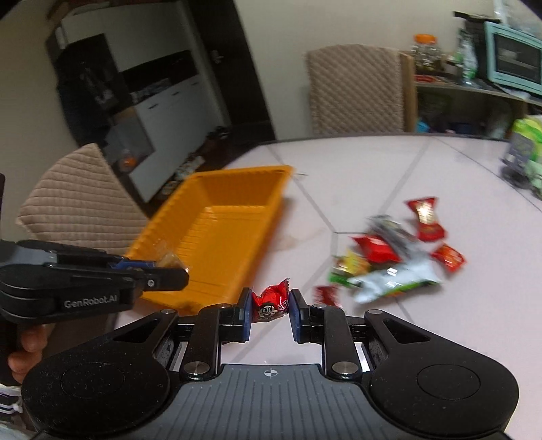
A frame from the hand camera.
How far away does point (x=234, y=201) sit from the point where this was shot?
Around 18.5 in.
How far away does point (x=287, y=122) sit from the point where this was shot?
Around 55.8 in.
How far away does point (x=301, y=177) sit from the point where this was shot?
Around 19.4 in.
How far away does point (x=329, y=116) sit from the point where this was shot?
Around 42.4 in.
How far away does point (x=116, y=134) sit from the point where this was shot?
Around 74.9 in.
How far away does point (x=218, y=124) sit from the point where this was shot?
Around 118.7 in.
